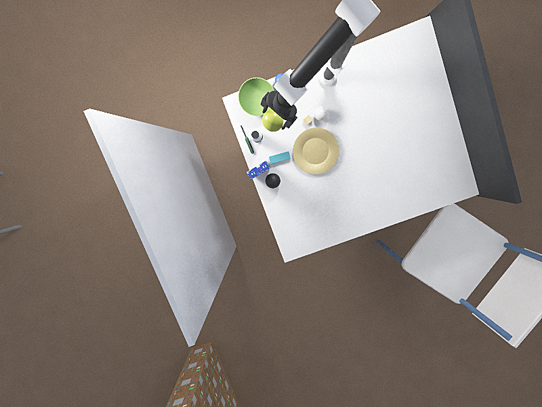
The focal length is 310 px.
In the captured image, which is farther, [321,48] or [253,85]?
[253,85]

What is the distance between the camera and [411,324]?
2230 mm

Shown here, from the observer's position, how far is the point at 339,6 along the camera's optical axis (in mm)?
575

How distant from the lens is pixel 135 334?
2273 millimetres

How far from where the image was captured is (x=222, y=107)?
2018mm

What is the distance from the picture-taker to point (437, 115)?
133.7cm

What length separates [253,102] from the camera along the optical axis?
1.336 meters

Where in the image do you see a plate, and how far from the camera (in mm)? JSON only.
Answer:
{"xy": [316, 150], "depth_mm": 1363}

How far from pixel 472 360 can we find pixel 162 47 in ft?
10.027

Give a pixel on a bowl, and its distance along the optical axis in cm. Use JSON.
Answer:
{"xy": [253, 95], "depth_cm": 133.1}

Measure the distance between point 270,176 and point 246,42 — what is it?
1.108 m

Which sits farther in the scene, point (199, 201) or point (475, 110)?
point (199, 201)

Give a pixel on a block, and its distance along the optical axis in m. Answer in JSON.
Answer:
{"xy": [279, 157], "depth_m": 1.355}

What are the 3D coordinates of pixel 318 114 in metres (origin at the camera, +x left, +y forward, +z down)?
(-0.199, 1.291, -0.371)

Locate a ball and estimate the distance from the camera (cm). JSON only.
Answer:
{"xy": [272, 180], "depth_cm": 132.3}

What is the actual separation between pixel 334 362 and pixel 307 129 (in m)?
1.794

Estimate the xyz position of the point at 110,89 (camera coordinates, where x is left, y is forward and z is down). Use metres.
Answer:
(1.045, 2.011, -0.737)

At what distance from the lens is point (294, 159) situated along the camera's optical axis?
1359mm

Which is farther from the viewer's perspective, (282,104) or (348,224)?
(348,224)

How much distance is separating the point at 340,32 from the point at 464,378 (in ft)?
8.784

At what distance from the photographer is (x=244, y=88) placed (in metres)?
1.302
